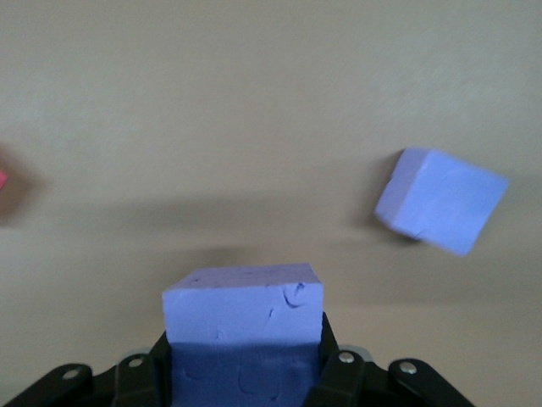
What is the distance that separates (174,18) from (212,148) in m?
0.115

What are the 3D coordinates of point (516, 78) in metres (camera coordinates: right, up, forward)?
(0.196, 0.102, 0.262)

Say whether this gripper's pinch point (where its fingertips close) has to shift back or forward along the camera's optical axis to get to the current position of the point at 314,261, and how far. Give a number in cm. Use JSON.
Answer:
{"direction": "forward", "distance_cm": 14.0}

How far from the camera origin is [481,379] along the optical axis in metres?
0.308

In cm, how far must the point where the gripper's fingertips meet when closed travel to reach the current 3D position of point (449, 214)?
15.6

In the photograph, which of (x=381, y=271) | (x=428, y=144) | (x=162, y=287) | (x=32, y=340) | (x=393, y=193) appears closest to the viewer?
(x=393, y=193)

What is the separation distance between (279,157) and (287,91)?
5.7 cm

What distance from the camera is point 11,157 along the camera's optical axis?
31.4 centimetres

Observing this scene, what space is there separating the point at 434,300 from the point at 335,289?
0.296ft

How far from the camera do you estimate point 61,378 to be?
100 millimetres

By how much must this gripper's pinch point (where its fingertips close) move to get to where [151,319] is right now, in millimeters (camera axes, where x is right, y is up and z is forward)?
(-112, -56, 165)

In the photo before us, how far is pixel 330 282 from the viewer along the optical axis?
1.001 ft

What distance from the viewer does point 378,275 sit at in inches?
11.82

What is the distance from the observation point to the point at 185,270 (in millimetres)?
317

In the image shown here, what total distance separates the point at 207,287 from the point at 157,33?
0.251m

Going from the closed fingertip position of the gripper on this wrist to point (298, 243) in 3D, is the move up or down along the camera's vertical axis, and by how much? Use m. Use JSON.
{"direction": "up", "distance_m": 0.024}

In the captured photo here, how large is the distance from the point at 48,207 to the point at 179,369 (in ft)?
0.898

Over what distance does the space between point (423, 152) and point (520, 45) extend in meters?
0.129

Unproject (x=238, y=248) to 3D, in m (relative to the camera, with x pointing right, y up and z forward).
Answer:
(-0.033, -0.041, 0.309)

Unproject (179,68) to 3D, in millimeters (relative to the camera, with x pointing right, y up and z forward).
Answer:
(-82, 120, 286)

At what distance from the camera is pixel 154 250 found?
12.48 inches

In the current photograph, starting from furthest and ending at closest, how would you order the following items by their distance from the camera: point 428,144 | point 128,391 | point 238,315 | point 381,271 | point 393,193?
point 381,271, point 428,144, point 393,193, point 238,315, point 128,391

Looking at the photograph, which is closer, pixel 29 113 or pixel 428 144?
pixel 428 144

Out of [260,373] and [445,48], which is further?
[445,48]

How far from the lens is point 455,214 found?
225 millimetres

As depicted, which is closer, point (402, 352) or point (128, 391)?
point (128, 391)

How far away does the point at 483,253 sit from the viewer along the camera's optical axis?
28.8 cm
